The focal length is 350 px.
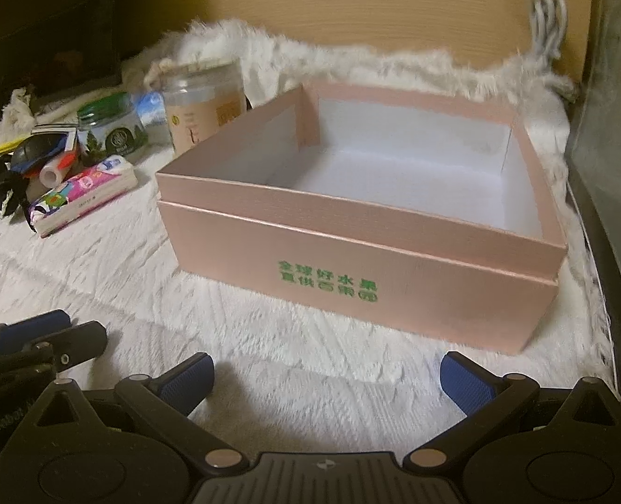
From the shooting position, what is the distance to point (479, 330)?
14.6cm

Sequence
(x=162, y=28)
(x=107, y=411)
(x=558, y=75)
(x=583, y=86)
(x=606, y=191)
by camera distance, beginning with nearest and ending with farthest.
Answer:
(x=107, y=411) < (x=606, y=191) < (x=583, y=86) < (x=558, y=75) < (x=162, y=28)

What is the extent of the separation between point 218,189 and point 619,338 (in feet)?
0.68

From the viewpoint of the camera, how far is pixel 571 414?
0.183ft

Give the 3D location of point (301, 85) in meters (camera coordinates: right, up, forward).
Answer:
(-0.010, 0.157, 0.302)

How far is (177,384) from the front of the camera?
0.329 ft

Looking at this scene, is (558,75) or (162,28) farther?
(162,28)

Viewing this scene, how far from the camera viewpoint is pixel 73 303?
19.1cm

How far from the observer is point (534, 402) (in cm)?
7.1

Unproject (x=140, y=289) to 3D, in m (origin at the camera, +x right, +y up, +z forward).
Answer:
(-0.107, -0.022, 0.199)

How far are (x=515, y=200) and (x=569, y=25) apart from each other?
0.816ft

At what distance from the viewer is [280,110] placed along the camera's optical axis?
277mm

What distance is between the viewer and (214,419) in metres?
0.13

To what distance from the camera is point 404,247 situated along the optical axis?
0.444ft

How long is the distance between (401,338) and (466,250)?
5.9 cm

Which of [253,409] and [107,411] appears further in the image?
[253,409]

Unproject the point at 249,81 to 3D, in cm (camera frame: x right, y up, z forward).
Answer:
(-7.6, 20.9, 38.5)

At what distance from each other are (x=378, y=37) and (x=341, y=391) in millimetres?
387

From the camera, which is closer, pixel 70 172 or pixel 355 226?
pixel 355 226

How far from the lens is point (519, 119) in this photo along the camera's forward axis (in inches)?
8.90

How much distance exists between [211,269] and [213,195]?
0.172 feet

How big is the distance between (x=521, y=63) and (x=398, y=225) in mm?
286

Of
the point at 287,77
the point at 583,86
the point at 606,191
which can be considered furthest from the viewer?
the point at 287,77
